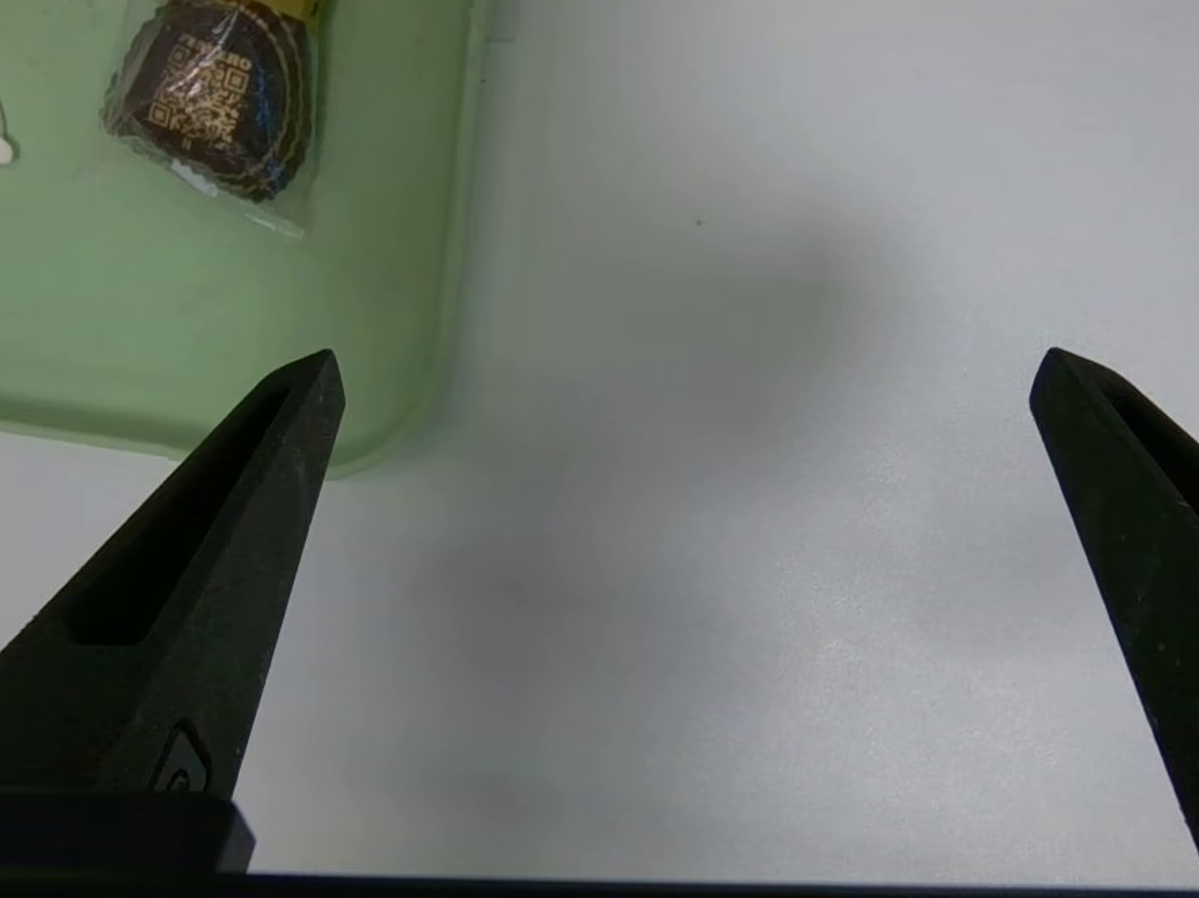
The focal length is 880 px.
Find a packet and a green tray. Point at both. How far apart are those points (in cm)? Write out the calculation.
Packet: at (213, 87), depth ≈ 18.9 cm
Green tray: at (62, 304), depth ≈ 23.3 cm
Gap across the image ≈ 7.3 cm
Depth gap = 23.3 - 18.9 = 4.4 cm
Distance = √(gap across the image² + depth gap²) = √(7.3² + 4.4²) = 8.5 cm
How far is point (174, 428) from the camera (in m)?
0.232
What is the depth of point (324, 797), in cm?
23.8
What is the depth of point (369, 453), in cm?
22.6
